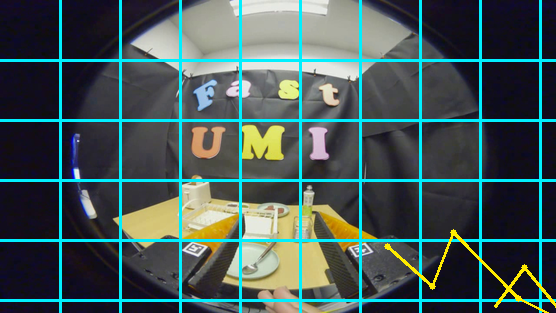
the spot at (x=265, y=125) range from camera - 1073 mm.
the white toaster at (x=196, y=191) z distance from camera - 652 mm.
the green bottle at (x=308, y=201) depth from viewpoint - 708 mm.
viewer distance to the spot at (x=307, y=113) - 1102 mm.
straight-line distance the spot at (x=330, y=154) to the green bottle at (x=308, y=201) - 538 mm.
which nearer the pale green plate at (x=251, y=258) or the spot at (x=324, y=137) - The pale green plate at (x=251, y=258).
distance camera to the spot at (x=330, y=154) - 1080 mm.
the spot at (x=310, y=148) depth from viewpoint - 1076 mm.
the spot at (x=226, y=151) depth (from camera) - 1033 mm.
